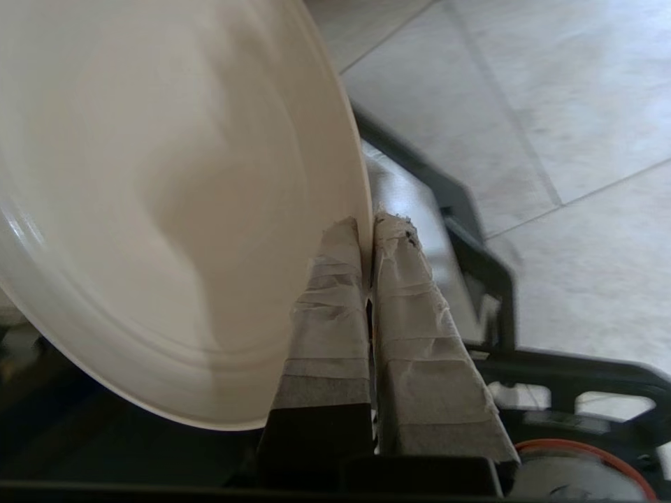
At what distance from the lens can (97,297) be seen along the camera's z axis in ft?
0.68

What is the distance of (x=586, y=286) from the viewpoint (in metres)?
0.67

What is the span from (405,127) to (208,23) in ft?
1.80

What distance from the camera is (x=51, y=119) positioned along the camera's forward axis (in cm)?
18.4

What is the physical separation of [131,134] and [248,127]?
57mm

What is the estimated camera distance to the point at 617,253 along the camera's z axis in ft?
2.08

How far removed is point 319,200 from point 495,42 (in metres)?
0.53

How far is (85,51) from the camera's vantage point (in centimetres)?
17.0

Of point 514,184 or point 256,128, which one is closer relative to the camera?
point 256,128

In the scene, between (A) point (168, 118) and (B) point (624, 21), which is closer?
(A) point (168, 118)

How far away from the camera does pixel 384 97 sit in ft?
2.17

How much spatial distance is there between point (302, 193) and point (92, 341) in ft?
0.40

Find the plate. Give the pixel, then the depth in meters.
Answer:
(124, 195), 0.200 meters

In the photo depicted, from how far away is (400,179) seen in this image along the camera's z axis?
462 millimetres

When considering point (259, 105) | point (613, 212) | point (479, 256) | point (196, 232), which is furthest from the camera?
point (613, 212)

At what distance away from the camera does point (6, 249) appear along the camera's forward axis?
192 millimetres

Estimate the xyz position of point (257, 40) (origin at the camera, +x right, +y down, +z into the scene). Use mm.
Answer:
(-25, -68, 144)

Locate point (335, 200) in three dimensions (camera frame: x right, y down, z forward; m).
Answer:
(0.000, -0.018, 0.154)
